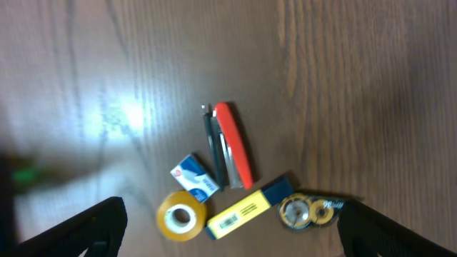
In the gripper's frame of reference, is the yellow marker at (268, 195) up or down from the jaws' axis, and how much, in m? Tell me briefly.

It's 0.116 m down.

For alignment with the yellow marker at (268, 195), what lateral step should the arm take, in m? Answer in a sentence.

The left-right offset of the yellow marker at (268, 195) with respect to the end effector is 0.045 m to the right.

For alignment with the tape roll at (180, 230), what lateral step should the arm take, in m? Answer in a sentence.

The left-right offset of the tape roll at (180, 230) with respect to the end effector is 0.059 m to the left.

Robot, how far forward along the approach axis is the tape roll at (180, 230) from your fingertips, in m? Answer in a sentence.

Along the tool axis, the tape roll at (180, 230) sits beyond the tool tip by 0.121 m.

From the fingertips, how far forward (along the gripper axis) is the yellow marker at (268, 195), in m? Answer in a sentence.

In the gripper's forward direction, the gap from the tips to the yellow marker at (268, 195) measures 0.136 m.

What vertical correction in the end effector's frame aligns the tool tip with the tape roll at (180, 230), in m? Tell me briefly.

You'd move 0.157 m down.

